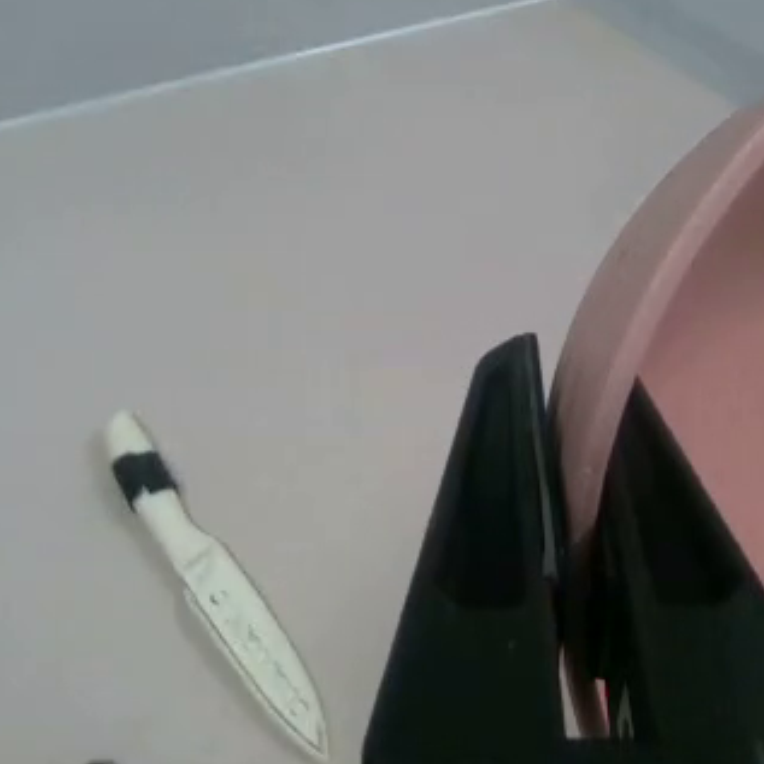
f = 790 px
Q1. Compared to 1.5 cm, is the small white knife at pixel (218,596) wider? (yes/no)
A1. Yes

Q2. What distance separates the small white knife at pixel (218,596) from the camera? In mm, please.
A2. Around 355 mm

